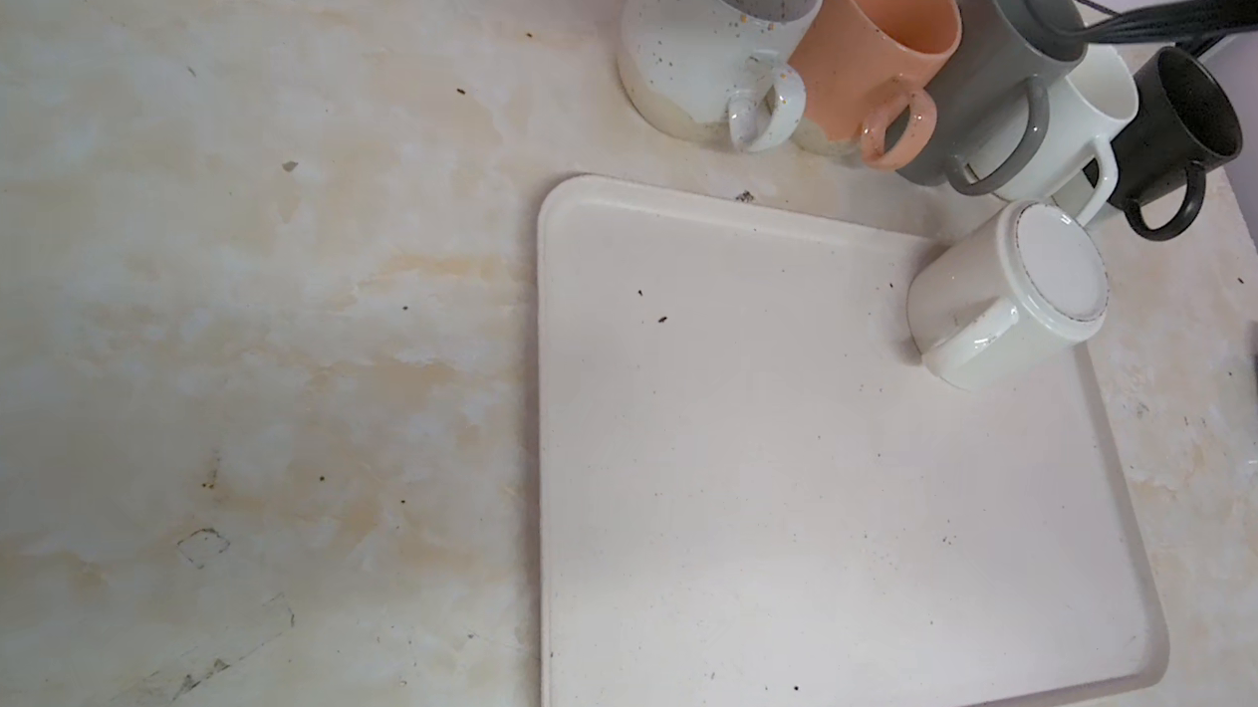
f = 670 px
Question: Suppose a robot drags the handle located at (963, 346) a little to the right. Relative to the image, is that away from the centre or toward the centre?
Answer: away from the centre

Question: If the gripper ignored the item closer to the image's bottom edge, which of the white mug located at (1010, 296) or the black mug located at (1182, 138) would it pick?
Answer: the black mug

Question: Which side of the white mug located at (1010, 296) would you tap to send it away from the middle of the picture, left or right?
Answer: left

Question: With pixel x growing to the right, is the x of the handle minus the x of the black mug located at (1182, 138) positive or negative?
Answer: negative

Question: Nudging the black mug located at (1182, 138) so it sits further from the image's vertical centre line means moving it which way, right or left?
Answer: right

